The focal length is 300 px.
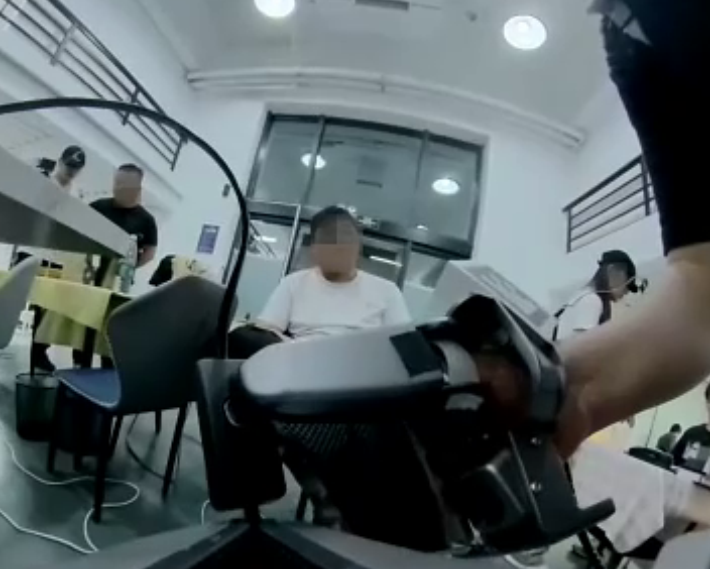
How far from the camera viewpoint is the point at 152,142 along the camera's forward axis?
378.0cm

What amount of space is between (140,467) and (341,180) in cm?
460.3

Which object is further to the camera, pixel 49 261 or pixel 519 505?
pixel 49 261

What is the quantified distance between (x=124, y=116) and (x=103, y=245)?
451.9 centimetres

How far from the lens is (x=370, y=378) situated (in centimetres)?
10.5

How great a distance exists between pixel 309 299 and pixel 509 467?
1111mm

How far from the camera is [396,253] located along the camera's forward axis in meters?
4.536

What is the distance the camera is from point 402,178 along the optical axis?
4.849 meters

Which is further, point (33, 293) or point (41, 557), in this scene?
point (33, 293)

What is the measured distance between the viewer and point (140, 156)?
337.3 centimetres

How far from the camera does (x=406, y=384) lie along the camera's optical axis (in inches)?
4.22

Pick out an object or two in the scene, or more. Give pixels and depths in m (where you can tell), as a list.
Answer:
- flat black switch box (239, 434): 0.091 m
- black cord (245, 218)

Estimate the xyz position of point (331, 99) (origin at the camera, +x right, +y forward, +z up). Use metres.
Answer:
(-0.203, 4.714, 2.860)

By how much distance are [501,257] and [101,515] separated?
476.0cm

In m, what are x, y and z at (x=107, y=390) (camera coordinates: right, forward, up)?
(-0.690, 0.631, -0.272)

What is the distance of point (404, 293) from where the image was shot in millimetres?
4438

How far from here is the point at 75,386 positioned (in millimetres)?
586

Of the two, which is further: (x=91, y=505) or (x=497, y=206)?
(x=497, y=206)
